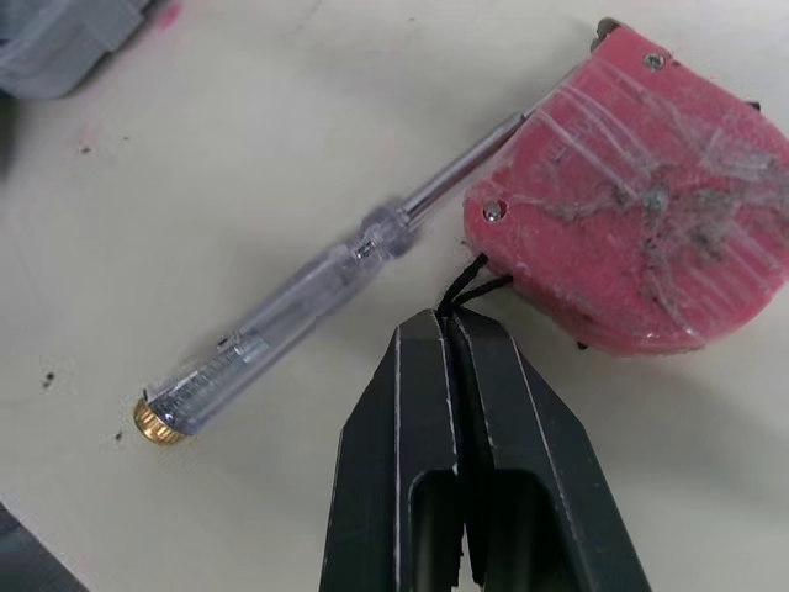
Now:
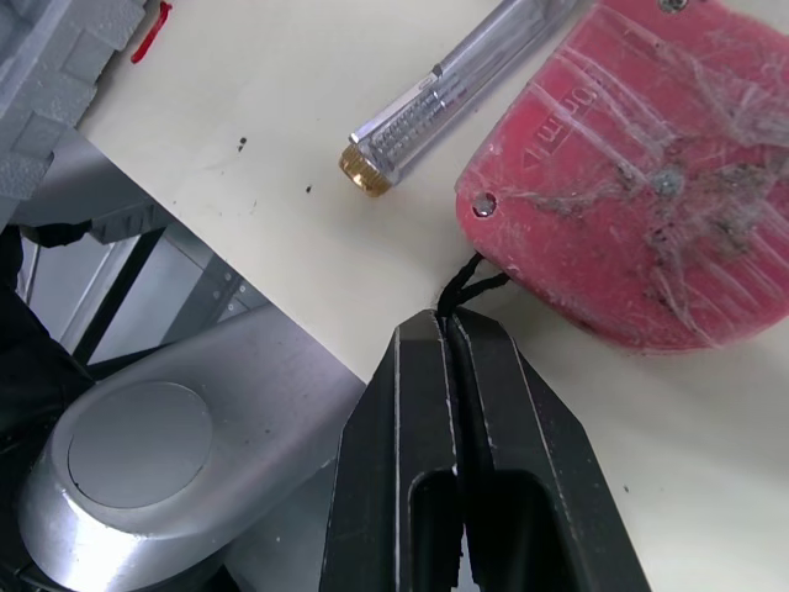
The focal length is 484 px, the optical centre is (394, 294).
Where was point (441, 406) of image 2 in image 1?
on the gripper
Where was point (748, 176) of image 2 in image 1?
moved
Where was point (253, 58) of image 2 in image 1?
[70, 288]
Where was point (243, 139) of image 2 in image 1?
[53, 373]
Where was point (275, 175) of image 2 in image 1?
[85, 415]
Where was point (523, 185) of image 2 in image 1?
moved
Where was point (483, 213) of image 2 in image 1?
moved
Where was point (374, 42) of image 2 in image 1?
[192, 285]
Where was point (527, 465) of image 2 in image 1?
on the gripper
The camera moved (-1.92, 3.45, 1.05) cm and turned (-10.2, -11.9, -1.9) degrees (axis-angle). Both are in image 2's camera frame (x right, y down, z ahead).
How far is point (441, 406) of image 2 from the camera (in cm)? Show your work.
Match in image 1: it moves with the camera, so can't triangulate
Estimated depth ≈ 6.4 cm
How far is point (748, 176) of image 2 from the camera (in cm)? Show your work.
Match in image 1: it moved, so can't triangulate
Estimated depth ≈ 7.0 cm
